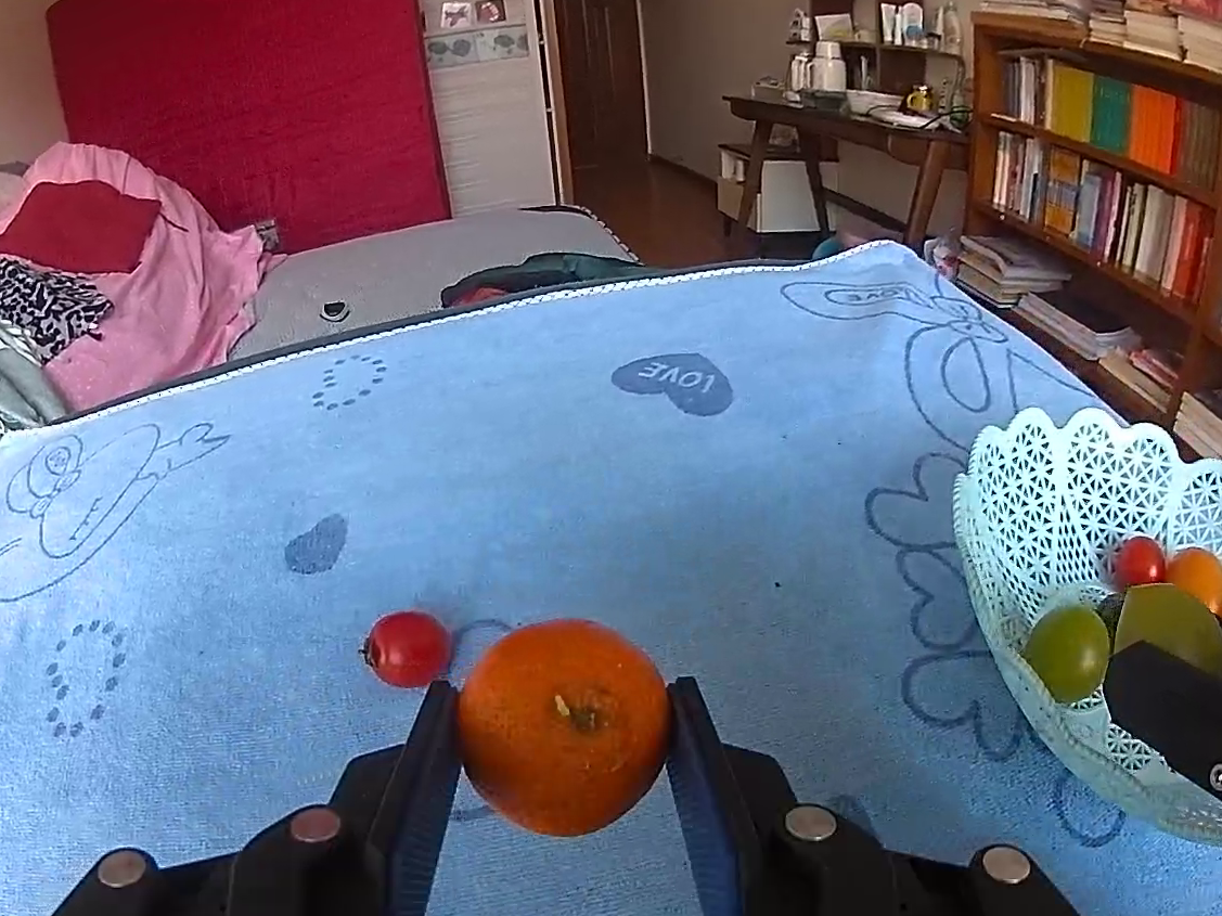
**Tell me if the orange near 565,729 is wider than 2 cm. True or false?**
True.

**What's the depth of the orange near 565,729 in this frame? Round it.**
Estimated at 10 cm.

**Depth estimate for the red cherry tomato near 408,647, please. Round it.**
Its depth is about 23 cm.

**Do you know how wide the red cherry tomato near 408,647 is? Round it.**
Approximately 3 cm.

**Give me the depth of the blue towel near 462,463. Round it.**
The depth is 34 cm.

